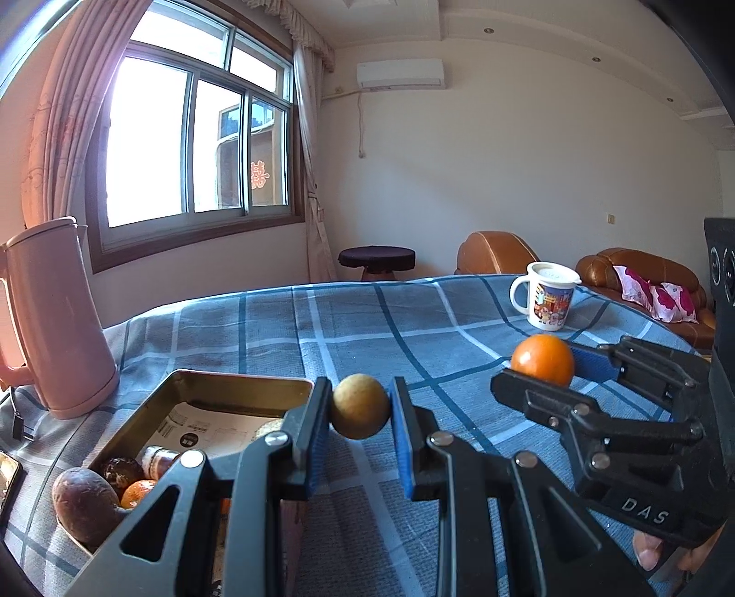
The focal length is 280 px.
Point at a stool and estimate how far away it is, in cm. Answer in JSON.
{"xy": [376, 258], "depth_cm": 203.3}
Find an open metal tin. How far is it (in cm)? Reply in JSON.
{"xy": [240, 384], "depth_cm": 23.2}
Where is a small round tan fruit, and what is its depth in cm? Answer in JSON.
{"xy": [360, 406], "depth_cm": 10.2}
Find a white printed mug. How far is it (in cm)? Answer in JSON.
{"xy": [548, 295], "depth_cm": 37.6}
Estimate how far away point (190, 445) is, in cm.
19.4
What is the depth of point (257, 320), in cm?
37.0
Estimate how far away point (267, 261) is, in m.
1.862
